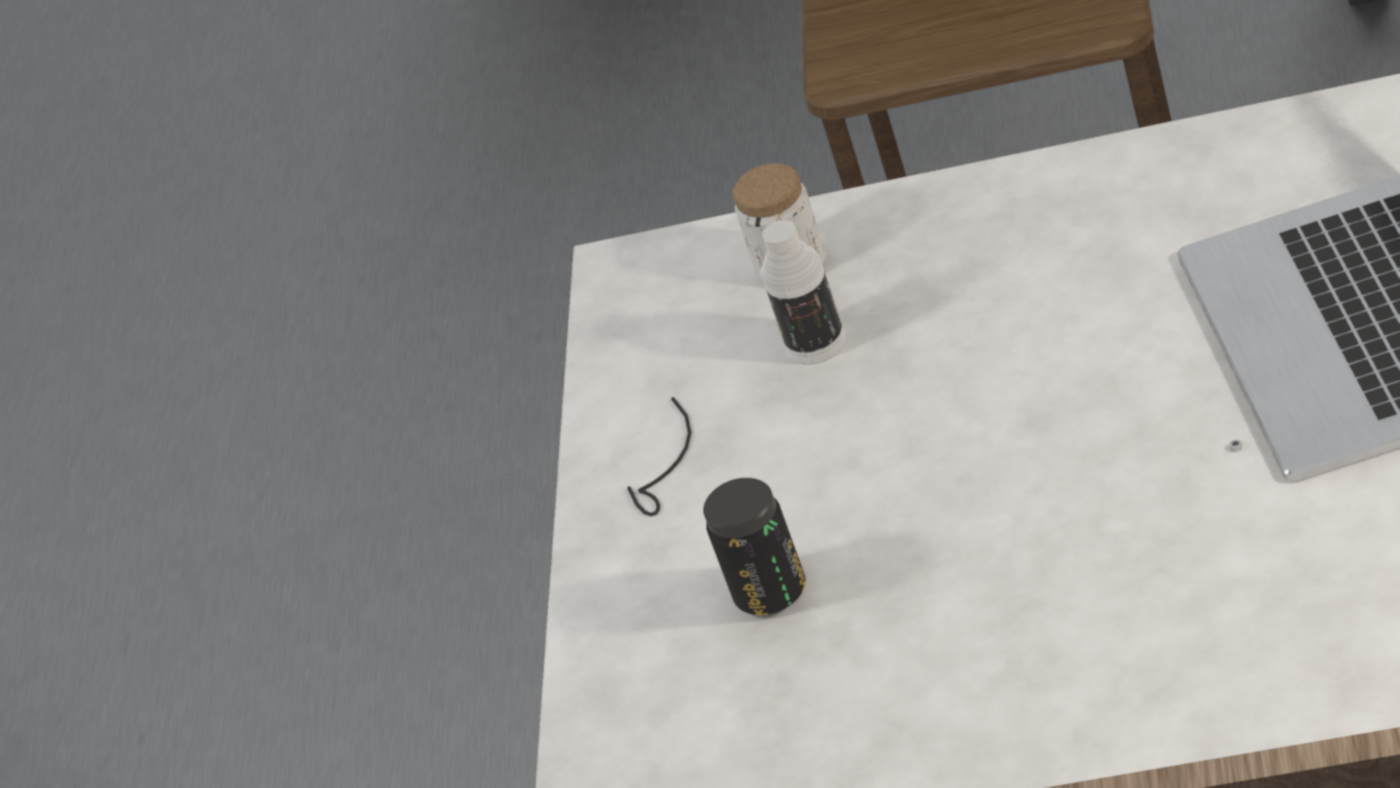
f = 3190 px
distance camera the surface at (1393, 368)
Around 2.63 m.
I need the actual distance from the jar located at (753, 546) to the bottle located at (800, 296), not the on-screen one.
Around 0.31 m.
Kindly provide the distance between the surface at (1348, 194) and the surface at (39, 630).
Around 2.19 m.
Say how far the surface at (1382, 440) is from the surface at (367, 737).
Around 1.78 m.
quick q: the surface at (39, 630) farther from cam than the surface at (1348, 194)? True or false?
True.
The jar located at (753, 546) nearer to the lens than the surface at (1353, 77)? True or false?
True.
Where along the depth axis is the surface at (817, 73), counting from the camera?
Around 4.01 m.
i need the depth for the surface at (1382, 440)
Around 2.57 m.
